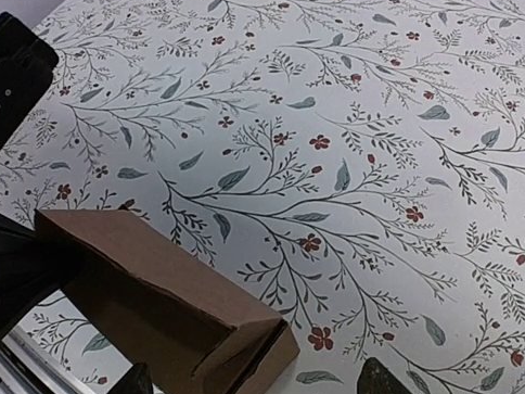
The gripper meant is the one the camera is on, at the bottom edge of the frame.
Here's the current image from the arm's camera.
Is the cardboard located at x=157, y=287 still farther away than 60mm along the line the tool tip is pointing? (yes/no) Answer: No
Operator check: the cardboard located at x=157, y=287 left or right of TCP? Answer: It's left for the cardboard located at x=157, y=287.
